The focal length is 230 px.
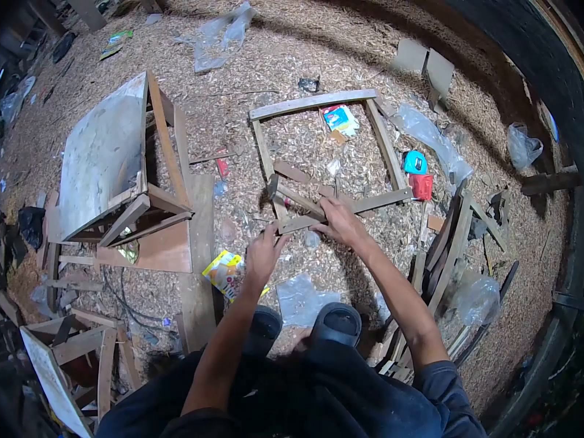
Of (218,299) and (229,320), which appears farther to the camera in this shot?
(218,299)

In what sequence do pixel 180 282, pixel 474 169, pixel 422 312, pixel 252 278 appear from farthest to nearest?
1. pixel 474 169
2. pixel 180 282
3. pixel 252 278
4. pixel 422 312

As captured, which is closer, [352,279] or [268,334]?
[268,334]

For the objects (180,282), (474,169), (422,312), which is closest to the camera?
(422,312)

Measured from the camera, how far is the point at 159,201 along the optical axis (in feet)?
1.268

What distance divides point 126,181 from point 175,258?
24.3 centimetres

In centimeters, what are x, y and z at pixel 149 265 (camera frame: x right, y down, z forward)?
(-37.3, 12.1, 49.7)

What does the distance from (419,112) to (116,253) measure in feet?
3.321

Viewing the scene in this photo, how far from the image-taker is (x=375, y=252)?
422 millimetres

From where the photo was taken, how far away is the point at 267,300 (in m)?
0.546

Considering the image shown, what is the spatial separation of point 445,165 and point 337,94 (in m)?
0.394

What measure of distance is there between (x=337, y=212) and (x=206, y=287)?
36.4cm

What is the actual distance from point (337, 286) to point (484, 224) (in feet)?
1.747

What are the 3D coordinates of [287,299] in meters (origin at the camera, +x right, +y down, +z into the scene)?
(-0.011, 0.201, 0.537)

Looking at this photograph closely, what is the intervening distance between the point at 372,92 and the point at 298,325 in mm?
664

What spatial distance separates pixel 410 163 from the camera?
55.1 cm

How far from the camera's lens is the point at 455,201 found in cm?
56.3

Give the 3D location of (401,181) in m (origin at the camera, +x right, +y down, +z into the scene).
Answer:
(0.288, -0.100, 0.537)

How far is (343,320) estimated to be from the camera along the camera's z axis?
48.4 cm

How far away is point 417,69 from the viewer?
0.538 meters

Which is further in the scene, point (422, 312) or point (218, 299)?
point (218, 299)

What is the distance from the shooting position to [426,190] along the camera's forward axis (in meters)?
0.540

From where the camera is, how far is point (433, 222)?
1.860ft
